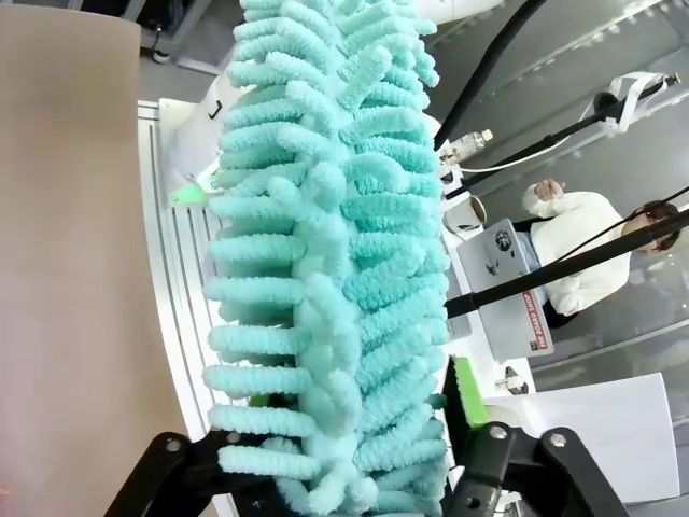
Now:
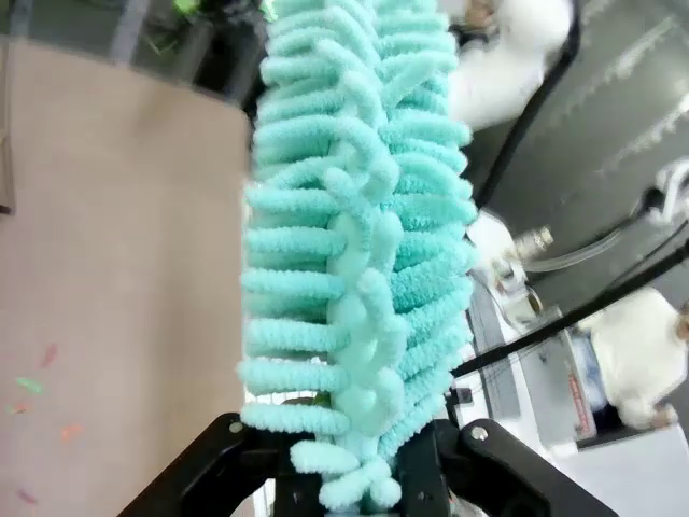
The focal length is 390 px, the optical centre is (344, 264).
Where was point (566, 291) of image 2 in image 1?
[498, 182]
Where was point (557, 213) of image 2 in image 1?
[487, 104]
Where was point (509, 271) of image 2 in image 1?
[448, 174]
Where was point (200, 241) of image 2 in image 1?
[91, 197]
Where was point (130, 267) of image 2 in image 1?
[11, 257]
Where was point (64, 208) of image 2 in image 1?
out of view
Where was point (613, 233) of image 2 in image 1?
[562, 135]
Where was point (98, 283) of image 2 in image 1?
out of view
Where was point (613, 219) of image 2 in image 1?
[548, 112]
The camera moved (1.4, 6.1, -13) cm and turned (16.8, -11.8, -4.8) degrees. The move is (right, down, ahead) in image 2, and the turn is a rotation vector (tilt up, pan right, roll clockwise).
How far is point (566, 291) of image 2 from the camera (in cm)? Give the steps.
In image 1: (498, 182)
Lens distortion: too large to triangulate
Estimated depth ≈ 217.1 cm
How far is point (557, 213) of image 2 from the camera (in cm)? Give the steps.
In image 1: (487, 104)
Lens distortion: too large to triangulate
Estimated depth ≈ 220.4 cm
